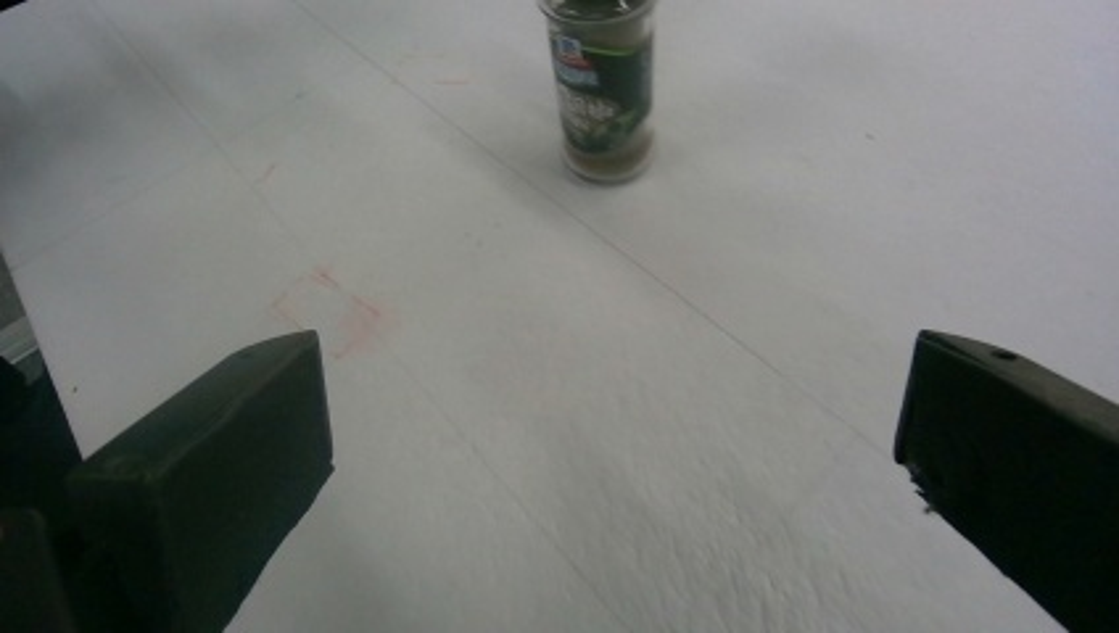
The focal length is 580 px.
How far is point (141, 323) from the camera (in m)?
0.238
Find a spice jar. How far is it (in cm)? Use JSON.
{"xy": [600, 30], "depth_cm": 18.5}
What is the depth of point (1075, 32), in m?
0.262
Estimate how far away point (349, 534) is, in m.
0.183
